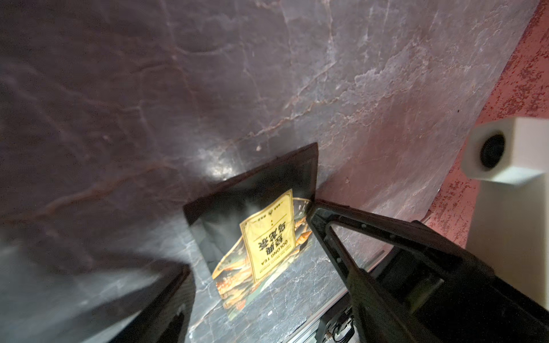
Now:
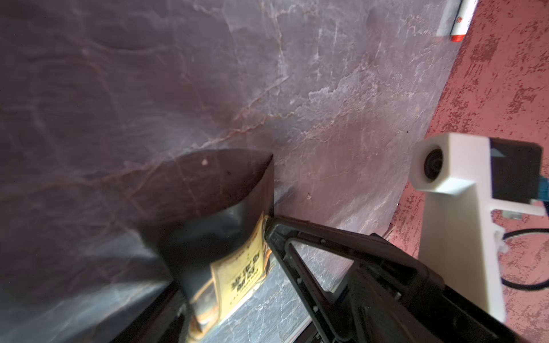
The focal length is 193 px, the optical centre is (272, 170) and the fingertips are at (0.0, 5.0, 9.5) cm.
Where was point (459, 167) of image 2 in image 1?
[524, 155]
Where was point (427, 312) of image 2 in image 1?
[471, 301]
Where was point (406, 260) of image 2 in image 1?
[452, 249]
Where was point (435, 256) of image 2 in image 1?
[486, 247]
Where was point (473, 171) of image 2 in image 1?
[542, 160]
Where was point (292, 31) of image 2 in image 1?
[343, 14]
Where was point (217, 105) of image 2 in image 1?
[271, 95]
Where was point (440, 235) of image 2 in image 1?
[494, 226]
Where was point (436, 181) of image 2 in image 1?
[495, 169]
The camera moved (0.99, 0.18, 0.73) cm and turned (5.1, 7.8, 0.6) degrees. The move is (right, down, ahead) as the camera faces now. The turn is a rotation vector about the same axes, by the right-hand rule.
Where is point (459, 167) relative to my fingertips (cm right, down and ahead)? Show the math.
Match in image 1: (524, 155)
Lens distortion: small
Corrected for the turn = (524, 155) rotated by (-5.1, -7.8, -0.6) degrees = (463, 171)
Shift in x = 463 - 459 = 4 px, too small to triangulate
Estimated depth: about 10.0 cm
Right of the camera = (x - centre x) * depth / focal length = (459 - 272) * 10.0 / 193 = 9.7 cm
Down from the camera = (y - centre y) * depth / focal length = (167 - 170) * 10.0 / 193 = -0.2 cm
Offset = (right, down, depth) - fingertips = (9.7, -0.2, 10.0) - (0.0, 5.0, 9.5) = (9.7, -5.2, 0.5) cm
Would the fingertips close on that exact spot? no
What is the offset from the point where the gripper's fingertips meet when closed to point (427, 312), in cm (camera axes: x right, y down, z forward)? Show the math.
Match in image 1: (471, 301)
Lens distortion: small
Corrected for the turn = (471, 301) rotated by (-5.1, -7.8, -0.6) degrees = (434, 308)
Shift in x = 434 - 427 = 7 px, too small to triangulate
Estimated depth: about 9.3 cm
Right of the camera: about 7.5 cm
Down from the camera: about 6.5 cm
Offset = (right, down, depth) - fingertips = (7.5, 6.5, 9.3) - (0.0, 5.0, 9.5) = (7.5, 1.5, -0.2) cm
Would the fingertips close on that exact spot? no
